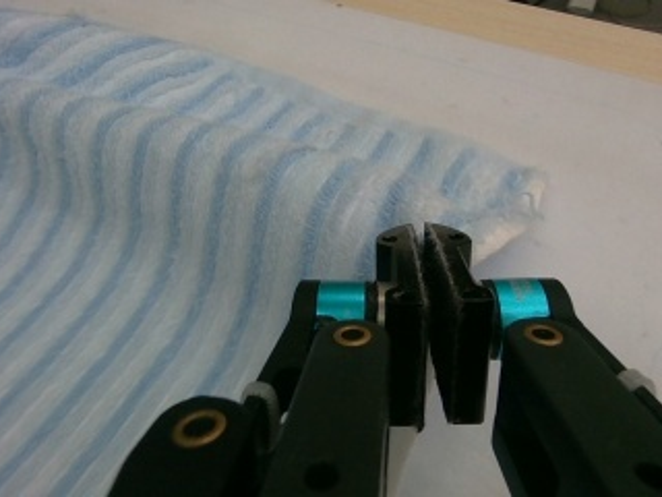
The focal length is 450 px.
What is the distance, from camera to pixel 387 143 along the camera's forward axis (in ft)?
0.594

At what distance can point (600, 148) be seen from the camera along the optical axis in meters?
0.168

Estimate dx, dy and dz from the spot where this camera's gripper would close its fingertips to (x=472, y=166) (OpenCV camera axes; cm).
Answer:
(3.4, -3.7, 5.4)

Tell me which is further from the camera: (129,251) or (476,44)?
(476,44)

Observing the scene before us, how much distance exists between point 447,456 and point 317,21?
0.733 ft

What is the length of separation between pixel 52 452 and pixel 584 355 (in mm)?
146

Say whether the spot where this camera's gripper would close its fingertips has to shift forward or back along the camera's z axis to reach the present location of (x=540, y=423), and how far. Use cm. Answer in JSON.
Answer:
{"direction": "back", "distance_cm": 5.4}

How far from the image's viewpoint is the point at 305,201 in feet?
0.418

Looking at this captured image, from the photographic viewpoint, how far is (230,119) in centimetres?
19.9

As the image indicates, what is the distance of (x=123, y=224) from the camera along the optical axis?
17.1 centimetres

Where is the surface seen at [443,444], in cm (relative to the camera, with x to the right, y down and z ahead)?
(3.1, 5.3, 12.0)

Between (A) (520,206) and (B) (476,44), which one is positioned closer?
(A) (520,206)

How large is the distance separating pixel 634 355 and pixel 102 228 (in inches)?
7.27

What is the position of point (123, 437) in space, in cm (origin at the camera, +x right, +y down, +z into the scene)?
(-6.0, 5.5, 13.6)

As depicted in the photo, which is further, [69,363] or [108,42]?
[108,42]

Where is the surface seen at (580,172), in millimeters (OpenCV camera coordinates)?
(95, -29, 163)

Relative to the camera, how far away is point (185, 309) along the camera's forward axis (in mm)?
147

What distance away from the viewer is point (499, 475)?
114mm

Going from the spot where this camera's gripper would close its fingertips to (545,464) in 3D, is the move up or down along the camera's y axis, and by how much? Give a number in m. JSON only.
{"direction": "down", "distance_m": 0.023}

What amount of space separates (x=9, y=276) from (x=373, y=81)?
167 millimetres

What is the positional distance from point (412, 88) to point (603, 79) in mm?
85

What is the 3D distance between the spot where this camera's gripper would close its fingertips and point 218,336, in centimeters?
6.0

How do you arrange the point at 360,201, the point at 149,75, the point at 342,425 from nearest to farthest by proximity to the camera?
the point at 342,425, the point at 360,201, the point at 149,75

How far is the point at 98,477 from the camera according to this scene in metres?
0.131

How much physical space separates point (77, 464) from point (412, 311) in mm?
114

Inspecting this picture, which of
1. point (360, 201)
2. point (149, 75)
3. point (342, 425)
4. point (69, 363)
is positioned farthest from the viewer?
point (149, 75)

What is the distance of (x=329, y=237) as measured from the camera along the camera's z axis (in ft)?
0.398
